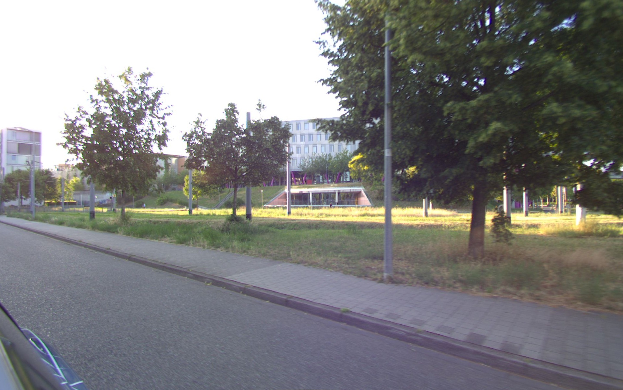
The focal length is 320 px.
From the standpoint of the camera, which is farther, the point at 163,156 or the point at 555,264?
the point at 163,156

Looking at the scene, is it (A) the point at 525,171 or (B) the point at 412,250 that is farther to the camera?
(B) the point at 412,250

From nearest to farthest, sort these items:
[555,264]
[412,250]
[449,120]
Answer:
[449,120], [555,264], [412,250]

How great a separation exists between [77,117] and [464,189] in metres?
17.7

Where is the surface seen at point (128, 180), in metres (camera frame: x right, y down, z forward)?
(-9.43, -0.69, 17.13)

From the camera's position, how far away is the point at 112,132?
1621cm

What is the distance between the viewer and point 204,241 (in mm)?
10507

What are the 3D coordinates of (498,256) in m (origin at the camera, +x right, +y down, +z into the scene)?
(4.19, 1.33, 7.07)

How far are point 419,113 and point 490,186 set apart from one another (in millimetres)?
2133

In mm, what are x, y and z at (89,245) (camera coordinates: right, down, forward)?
(-7695, 1765, 11446)

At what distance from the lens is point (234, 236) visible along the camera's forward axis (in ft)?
43.5

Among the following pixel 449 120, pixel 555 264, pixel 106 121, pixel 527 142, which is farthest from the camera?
pixel 106 121

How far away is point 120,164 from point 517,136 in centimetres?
1644

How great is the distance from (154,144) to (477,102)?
19032mm

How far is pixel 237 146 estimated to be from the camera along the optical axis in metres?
13.9

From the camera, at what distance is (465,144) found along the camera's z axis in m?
6.75

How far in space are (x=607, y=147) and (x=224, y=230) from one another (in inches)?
491

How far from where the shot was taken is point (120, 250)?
10183 millimetres

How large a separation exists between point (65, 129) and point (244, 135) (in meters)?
9.90

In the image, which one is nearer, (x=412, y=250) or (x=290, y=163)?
(x=412, y=250)

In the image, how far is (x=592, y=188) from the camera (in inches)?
263

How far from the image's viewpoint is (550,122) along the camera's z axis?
16.1 feet

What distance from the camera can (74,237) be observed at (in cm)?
1434
